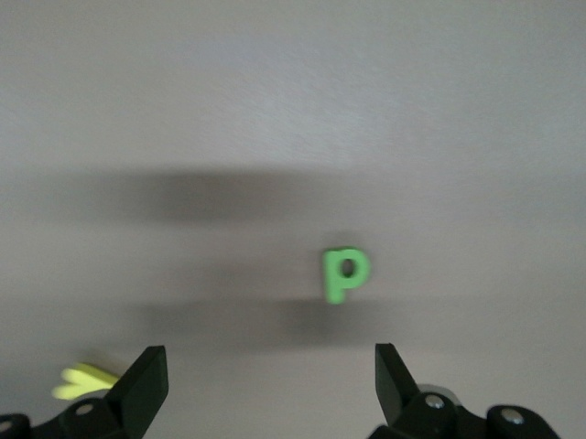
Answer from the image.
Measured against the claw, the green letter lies right.
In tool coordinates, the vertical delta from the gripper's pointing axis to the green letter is one inch up.
